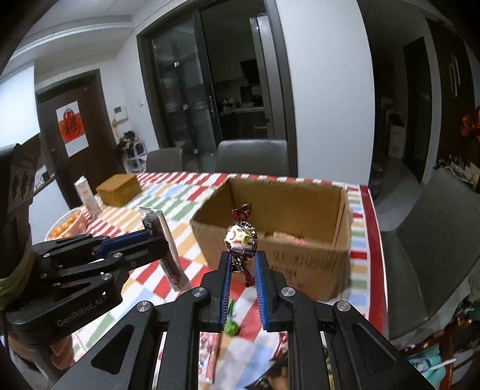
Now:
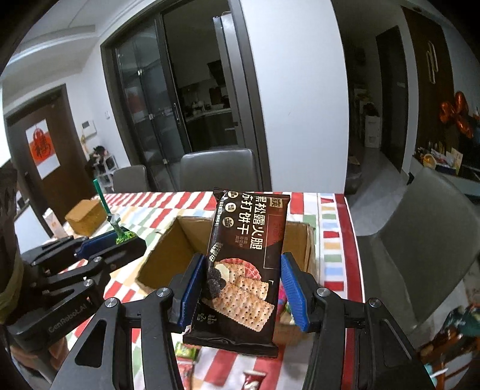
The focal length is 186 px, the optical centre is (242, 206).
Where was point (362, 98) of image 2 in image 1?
[388, 108]
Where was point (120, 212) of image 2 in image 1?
[154, 188]
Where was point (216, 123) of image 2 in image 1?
[246, 120]
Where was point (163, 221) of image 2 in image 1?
[200, 196]
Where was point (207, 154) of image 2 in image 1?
[243, 142]
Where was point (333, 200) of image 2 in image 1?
[358, 189]
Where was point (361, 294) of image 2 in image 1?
[382, 268]
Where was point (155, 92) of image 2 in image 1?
[190, 85]
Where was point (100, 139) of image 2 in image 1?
[132, 125]
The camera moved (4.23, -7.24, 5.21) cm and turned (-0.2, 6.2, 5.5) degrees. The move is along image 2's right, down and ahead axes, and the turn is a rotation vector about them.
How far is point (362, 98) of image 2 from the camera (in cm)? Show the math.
Match in image 1: (388, 108)
Lens distortion: too large to triangulate
Estimated depth ≈ 244.0 cm
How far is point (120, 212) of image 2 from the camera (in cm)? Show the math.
Match in image 1: (154, 188)
Lens distortion: too large to triangulate
Estimated depth ≈ 70.2 cm
